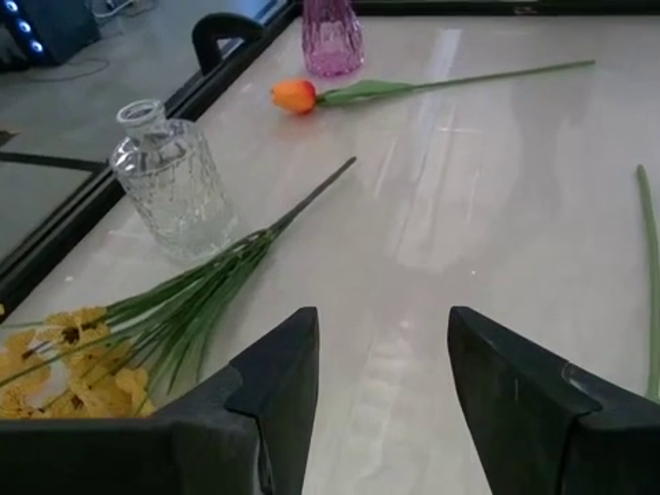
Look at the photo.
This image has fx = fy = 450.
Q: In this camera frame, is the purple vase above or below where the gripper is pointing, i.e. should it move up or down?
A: Up.
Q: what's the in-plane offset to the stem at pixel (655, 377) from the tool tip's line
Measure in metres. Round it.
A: 0.15m to the right / 0.08m down.
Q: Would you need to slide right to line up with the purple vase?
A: No.
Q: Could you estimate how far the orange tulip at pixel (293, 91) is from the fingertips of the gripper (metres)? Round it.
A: Approximately 0.37m.
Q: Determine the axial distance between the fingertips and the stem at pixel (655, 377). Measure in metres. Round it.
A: Approximately 0.10m.
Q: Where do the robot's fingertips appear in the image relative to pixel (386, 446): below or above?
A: Above.
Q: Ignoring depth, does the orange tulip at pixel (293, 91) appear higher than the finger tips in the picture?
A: Yes.
